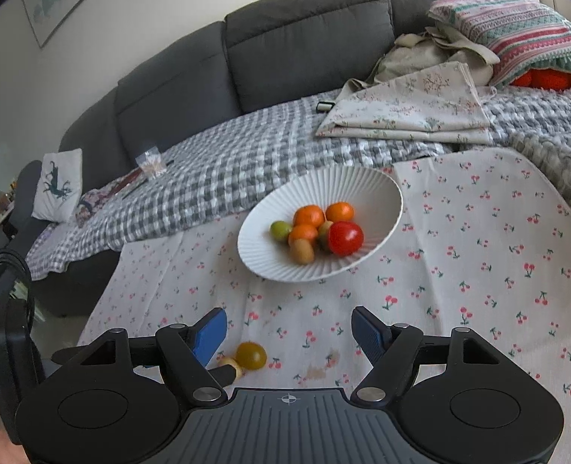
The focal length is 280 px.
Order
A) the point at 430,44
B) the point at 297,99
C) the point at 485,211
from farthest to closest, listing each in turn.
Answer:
the point at 297,99 > the point at 430,44 > the point at 485,211

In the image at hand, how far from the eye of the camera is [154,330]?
0.35m

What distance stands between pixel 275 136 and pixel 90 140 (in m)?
1.08

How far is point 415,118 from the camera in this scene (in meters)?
0.42

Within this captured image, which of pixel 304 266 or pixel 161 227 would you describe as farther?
pixel 161 227

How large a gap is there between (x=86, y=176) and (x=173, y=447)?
1.47 meters

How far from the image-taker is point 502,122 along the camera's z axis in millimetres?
340

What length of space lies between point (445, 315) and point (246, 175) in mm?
390

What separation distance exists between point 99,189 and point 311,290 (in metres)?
1.19

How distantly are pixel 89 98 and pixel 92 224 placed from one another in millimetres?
969

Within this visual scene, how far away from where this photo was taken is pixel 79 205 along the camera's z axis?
3.014 ft

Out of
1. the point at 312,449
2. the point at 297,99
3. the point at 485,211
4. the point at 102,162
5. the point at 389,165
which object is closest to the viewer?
the point at 312,449

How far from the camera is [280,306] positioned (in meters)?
0.30

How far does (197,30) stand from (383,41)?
0.76 m

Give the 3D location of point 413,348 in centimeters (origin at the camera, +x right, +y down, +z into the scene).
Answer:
(3.9, 3.5, 7.3)

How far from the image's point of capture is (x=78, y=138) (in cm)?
107.8

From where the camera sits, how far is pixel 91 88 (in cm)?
110.7

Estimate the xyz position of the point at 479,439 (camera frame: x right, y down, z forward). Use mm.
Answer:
(38, 40, 33)

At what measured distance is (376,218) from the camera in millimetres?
317

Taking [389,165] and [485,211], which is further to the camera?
[389,165]

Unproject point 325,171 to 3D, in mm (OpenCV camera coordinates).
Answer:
(61, -93, 417)

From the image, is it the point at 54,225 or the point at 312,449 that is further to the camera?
the point at 54,225

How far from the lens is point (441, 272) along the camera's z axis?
9.90 inches
